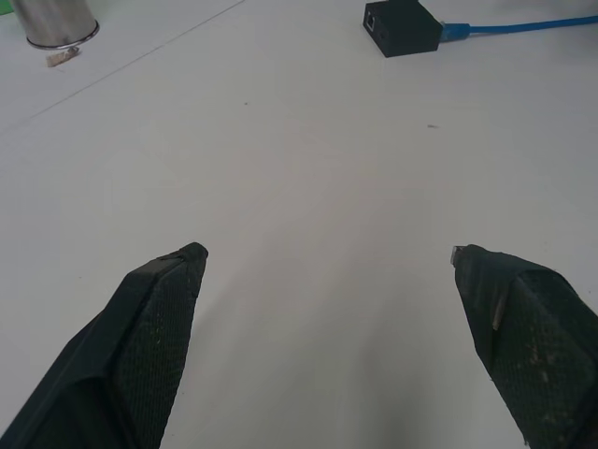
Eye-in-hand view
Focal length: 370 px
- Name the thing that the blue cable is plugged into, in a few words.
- A small black box
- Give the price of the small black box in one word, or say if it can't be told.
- Unknown
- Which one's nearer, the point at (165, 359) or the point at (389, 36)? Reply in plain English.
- Comparing how far the point at (165, 359) and the point at (389, 36) are from the camera, the nearer is the point at (165, 359).
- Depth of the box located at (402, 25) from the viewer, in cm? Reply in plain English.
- The range from the camera to the box located at (402, 25) is 28.0 centimetres.
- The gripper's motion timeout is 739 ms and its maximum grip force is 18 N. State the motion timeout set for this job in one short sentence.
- The motion timeout is 739 ms.
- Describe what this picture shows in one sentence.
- Two dark gripper fingers reach over a mostly empty white surface, with a small black box on a blue cable and the bottom of a shiny metal cylinder near the top edge.
